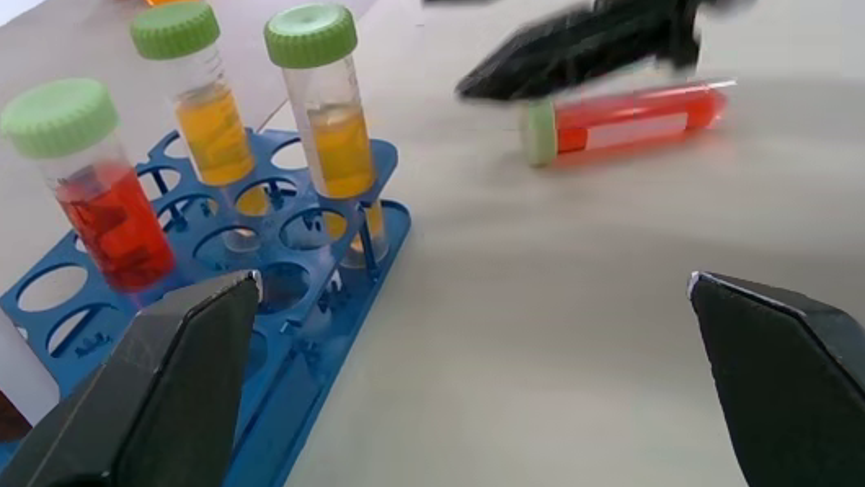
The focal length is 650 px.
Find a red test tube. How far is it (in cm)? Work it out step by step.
Pixel: (669, 113)
Edge pixels: (521, 137), (725, 100)
Size in pixels = √((725 − 521)² + (137 − 100)²) = 207 px
True size ≈ 11.4 cm
Depth = focal length × true size ÷ size in pixels = 650 × 11.4 ÷ 207 = 35.8 cm
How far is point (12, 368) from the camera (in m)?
0.194
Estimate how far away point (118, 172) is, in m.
0.223
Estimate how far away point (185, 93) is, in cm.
26.9
